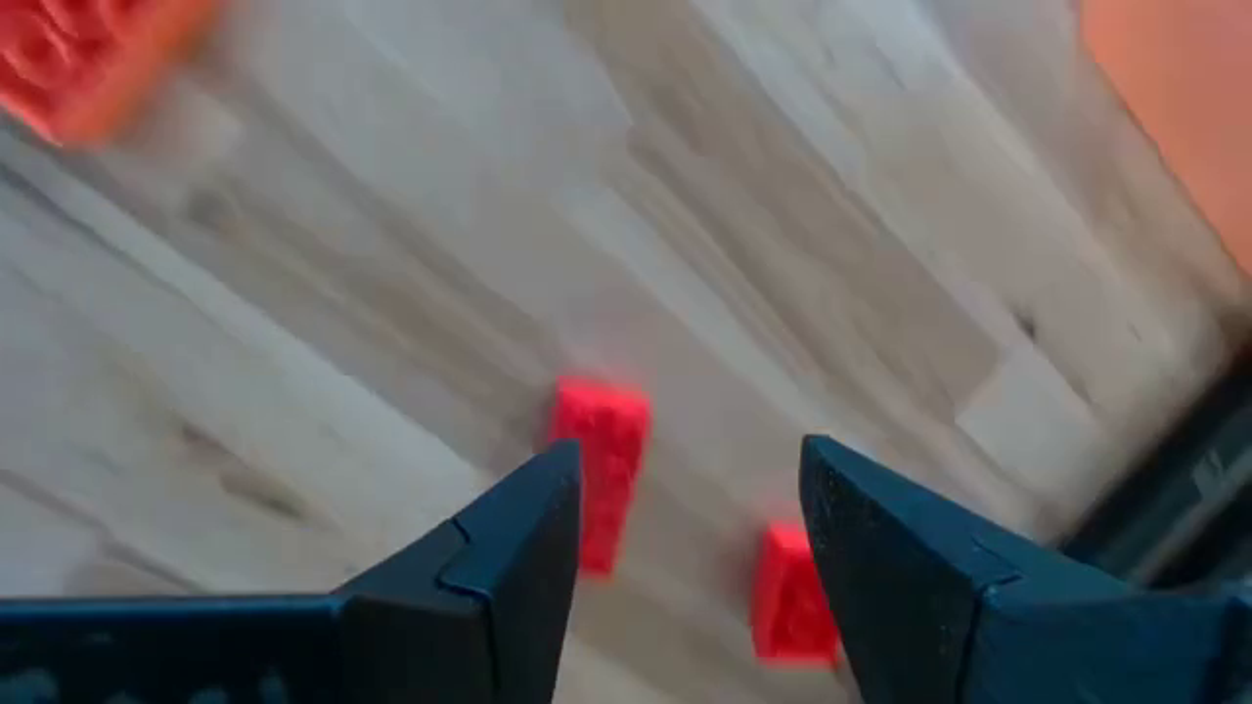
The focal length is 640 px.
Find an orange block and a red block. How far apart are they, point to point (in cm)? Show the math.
Orange block: at (89, 49), depth ≈ 16.2 cm
Red block: at (793, 622), depth ≈ 24.5 cm
Gap across the image ≈ 27.3 cm
Depth gap = 24.5 − 16.2 = 8.3 cm
Total distance = √(gap across the image² + depth gap²) = √(27.3² + 8.3²) = 28.5 cm
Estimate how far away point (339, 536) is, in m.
0.225
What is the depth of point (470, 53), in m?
0.198
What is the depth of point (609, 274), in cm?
22.2
